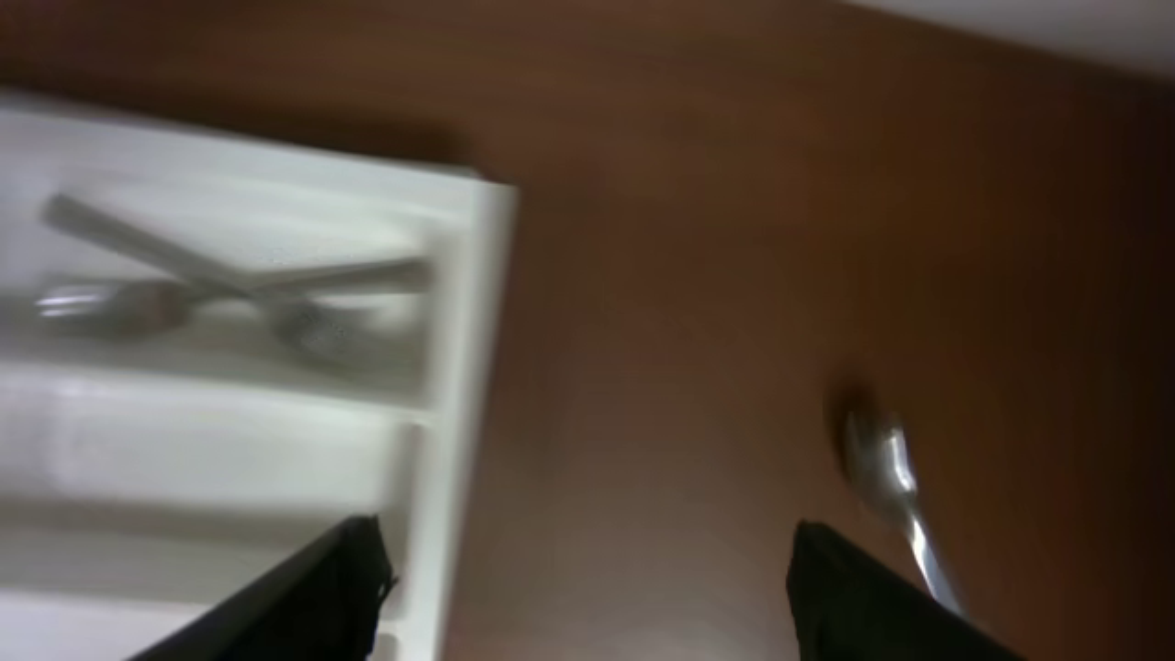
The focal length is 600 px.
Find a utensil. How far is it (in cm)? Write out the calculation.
Pixel: (307, 324)
Edges: (53, 200), (383, 365)
Size in pixels = √((383 − 53)² + (365 − 200)²) = 369 px
True size ≈ 19.2 cm
Depth = focal length × true size / size in pixels = 600 × 19.2 / 369 = 31.2 cm
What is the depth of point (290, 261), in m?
0.327
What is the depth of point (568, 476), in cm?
34.4
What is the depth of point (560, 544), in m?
0.342
